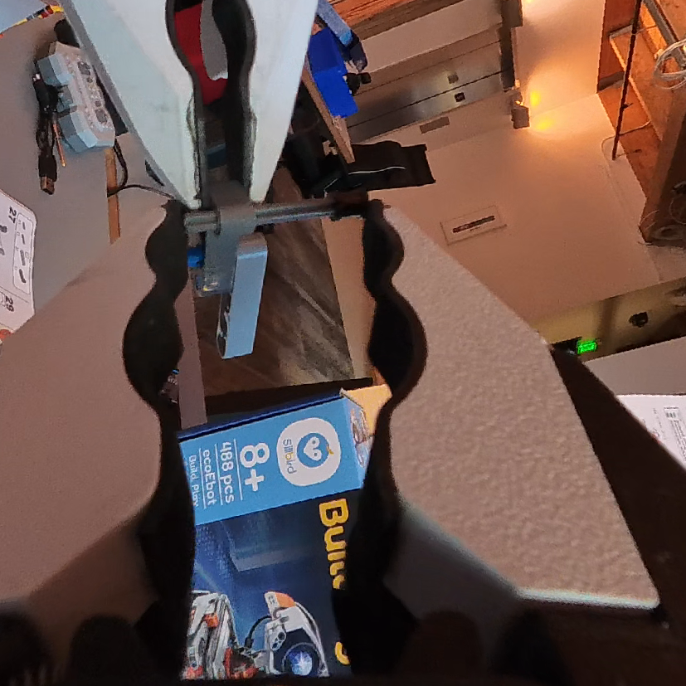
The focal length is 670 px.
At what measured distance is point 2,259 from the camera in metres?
0.479

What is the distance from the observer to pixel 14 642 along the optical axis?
0.062 metres

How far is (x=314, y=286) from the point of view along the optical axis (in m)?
4.659

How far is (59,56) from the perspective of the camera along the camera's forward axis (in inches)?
22.59

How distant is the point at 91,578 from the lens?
0.067 metres

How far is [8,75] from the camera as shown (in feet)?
1.783

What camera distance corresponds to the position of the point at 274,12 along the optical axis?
138 millimetres

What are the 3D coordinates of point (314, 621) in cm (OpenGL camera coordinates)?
(-2.3, -16.1, -42.2)

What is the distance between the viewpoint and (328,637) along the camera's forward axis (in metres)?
0.418

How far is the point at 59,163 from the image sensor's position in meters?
0.586
